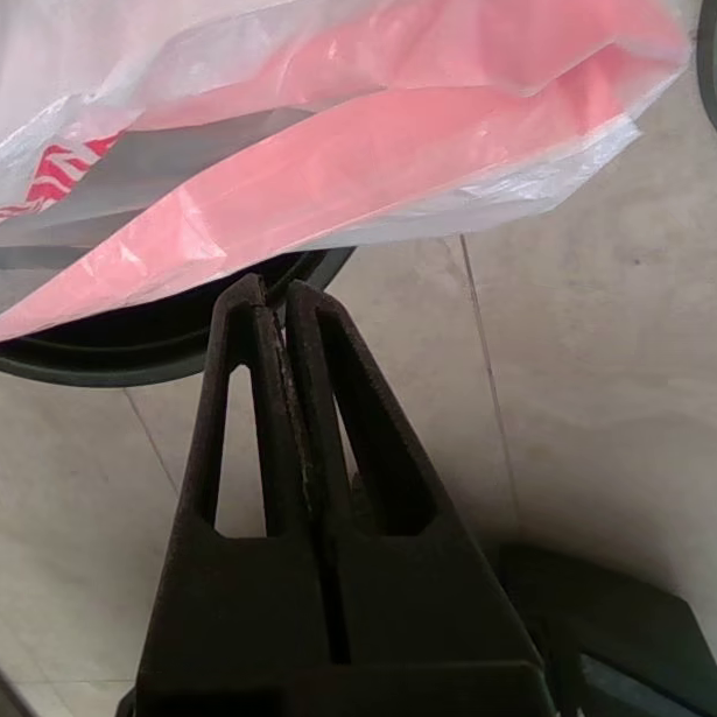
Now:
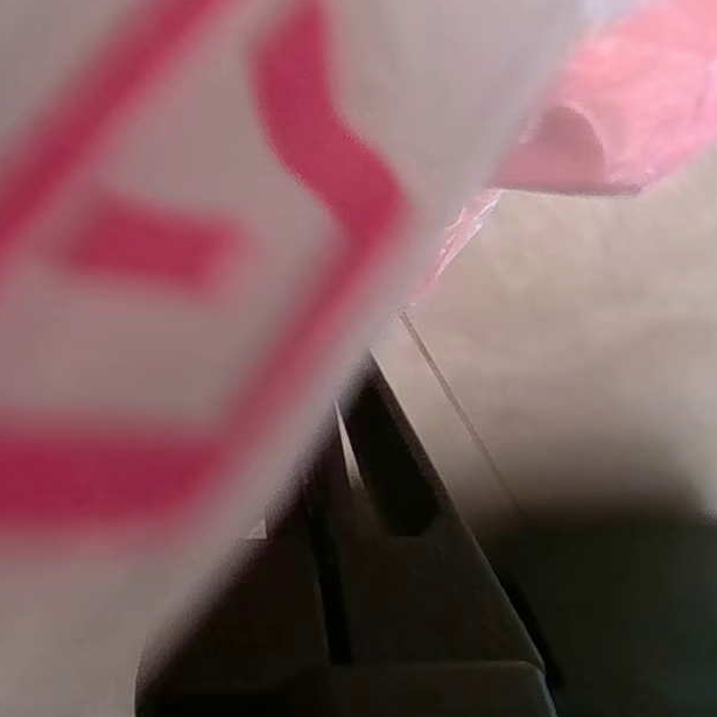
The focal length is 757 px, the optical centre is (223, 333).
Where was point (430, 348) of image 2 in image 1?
[495, 369]
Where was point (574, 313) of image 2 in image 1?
[608, 380]
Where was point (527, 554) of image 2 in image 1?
[518, 562]
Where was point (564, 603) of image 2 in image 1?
[533, 593]
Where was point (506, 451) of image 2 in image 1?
[528, 482]
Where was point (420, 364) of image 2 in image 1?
[483, 380]
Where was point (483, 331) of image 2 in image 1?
[537, 370]
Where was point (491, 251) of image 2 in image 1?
[559, 308]
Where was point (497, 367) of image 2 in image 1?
[539, 404]
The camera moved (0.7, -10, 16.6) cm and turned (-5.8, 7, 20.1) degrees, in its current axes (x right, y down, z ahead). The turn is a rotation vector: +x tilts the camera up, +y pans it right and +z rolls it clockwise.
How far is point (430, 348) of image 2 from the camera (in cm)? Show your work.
In image 1: (495, 369)
Lens distortion: small
With the camera's turn undone = (495, 369) rotated by (5.8, -7, -20.1) degrees = (380, 217)
Disparity in y = 217 - 348 = -131 px
Pixels from centre = 217 - 333 = -116 px
Depth = (focal length * move down - pixels from centre * move ahead) / disparity = (757 * (-10) - (-116) * 16.6) / (-131) = (-7570 - (-1925.6)) / (-131) = -5644.4 / (-131) = 43.1 cm
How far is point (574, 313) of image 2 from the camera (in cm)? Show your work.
In image 1: (608, 380)
Lens distortion: small
With the camera's turn undone = (608, 380) rotated by (5.8, -7, -20.1) degrees = (482, 191)
Disparity in y = 191 - 313 = -122 px
Pixels from centre = 191 - 333 = -142 px
Depth = (focal length * move down - pixels from centre * move ahead) / disparity = (757 * (-10) - (-142) * 16.6) / (-122) = (-7570 - (-2357.2)) / (-122) = -5212.8 / (-122) = 42.7 cm
